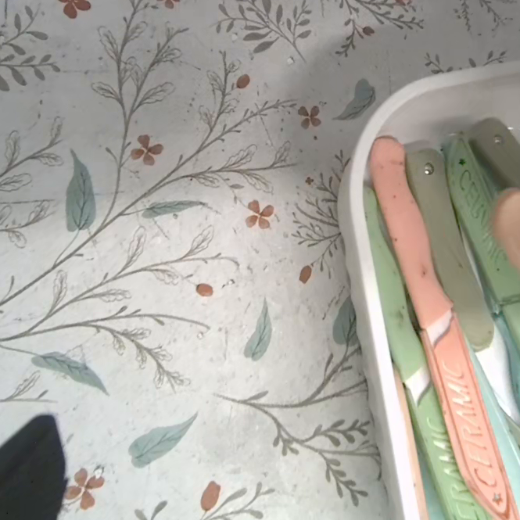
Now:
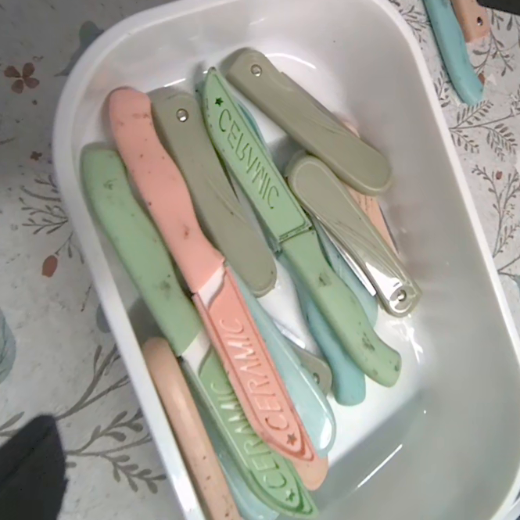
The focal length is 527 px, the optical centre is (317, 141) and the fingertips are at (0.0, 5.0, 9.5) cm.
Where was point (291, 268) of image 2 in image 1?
[507, 333]
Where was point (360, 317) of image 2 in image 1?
out of view
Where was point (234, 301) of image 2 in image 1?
[458, 347]
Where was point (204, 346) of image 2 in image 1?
[424, 381]
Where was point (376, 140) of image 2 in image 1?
out of view
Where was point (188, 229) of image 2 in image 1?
[425, 270]
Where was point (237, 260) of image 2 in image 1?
[460, 310]
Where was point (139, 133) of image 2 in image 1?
[394, 177]
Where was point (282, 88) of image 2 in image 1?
out of view
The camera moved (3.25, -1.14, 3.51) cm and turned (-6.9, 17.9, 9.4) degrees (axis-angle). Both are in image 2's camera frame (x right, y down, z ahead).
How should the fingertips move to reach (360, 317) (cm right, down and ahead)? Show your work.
In image 1: out of view, so can't triangulate
Depth ≈ 26.6 cm
Right of the camera ≈ 2.2 cm
Down from the camera ≈ 8.3 cm
From the fingertips = (right, down, depth) − fingertips = (2.2, 8.3, 26.6) − (0.0, 5.0, 9.5) = (2.2, 3.3, 17.1) cm
Between the fingers? no
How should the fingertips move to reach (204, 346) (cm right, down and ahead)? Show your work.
In image 1: (424, 381)
Lens distortion: small
With the camera's turn undone = (424, 381) rotated by (6.9, -17.9, -9.4) degrees = (287, 297)
Disparity in x = 287 − 204 = 83 px
Pixels from centre = 287 − 317 = -30 px
Depth = (focal length × move right − pixels from centre × move ahead) / disparity = (527 × 3.25 − (-30) × 3.51) / 83 = (1712.75 − (-105.3)) / 83 = 1818.05 / 83 = 21.9 cm
Right of the camera ≈ -4.7 cm
Down from the camera ≈ 8.0 cm
From the fingertips = (right, down, depth) − fingertips = (-4.7, 8.0, 21.9) − (0.0, 5.0, 9.5) = (-4.7, 3.0, 12.4) cm
Between the fingers? no
